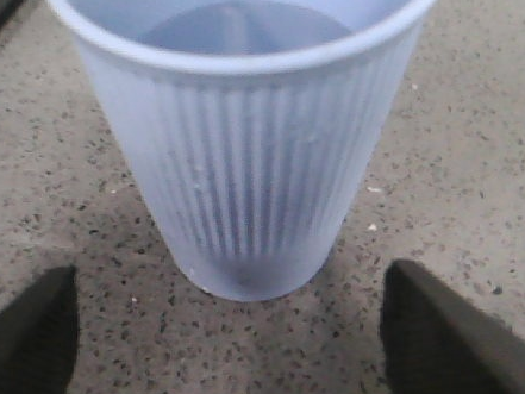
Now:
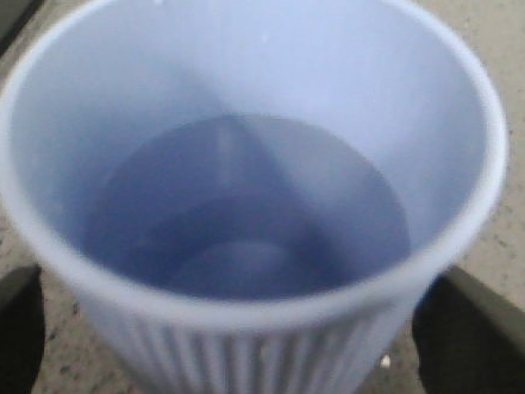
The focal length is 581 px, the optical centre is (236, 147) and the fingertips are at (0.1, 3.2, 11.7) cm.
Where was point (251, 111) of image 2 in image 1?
out of view
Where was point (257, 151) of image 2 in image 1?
[258, 33]
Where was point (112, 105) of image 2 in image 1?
out of view
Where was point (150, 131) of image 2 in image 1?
[166, 11]
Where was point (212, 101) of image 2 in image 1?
out of view
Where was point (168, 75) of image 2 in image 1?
out of view
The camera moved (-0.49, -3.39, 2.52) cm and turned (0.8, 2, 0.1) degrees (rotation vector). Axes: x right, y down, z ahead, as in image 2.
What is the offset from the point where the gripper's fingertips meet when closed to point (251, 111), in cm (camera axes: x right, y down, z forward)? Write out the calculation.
Same point in image 1: out of view, so can't triangulate
Depth by eye ≈ 14.7 cm
Right of the camera = (x − centre x) × depth / focal length = (251 − 236) × 14.7 / 581 = 0.4 cm
Down from the camera = (y − centre y) × depth / focal length = (111 − 147) × 14.7 / 581 = -0.9 cm
From the fingertips = (right, down, depth) − fingertips = (0.4, -0.9, 14.7) − (0.1, 3.2, 11.7) = (0.3, -4.1, 3.0) cm
Between the fingers? no
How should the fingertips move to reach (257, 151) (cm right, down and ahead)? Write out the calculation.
Same point in image 1: (258, 33)
Lens distortion: small
Without the rotation = (258, 33) rotated by (-0.8, -2, -0.1) degrees = (237, 41)
Parallax in y = 41 − 151 = -110 px
Pixels from centre = 41 − 147 = -106 px
Depth = (focal length × move down − pixels from centre × move ahead) / parallax = (581 × (-3.39) − (-106) × 2.52) / (-110) = (-1969.59 − (-267.12)) / (-110) = -1702.47 / (-110) = 15.5 cm
Right of the camera = (x − centre x) × depth / focal length = (257 − 236) × 15.5 / 581 = 0.6 cm
Down from the camera = (y − centre y) × depth / focal length = (151 − 147) × 15.5 / 581 = 0.1 cm
From the fingertips = (right, down, depth) − fingertips = (0.6, 0.1, 15.5) − (0.1, 3.2, 11.7) = (0.5, -3.1, 3.8) cm
Between the fingers? no
